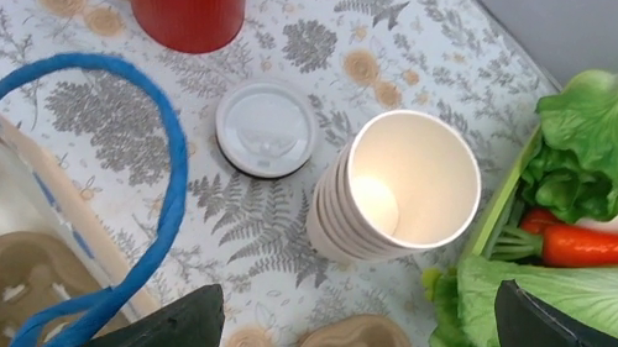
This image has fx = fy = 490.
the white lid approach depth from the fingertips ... 28.4cm
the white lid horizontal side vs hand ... Left
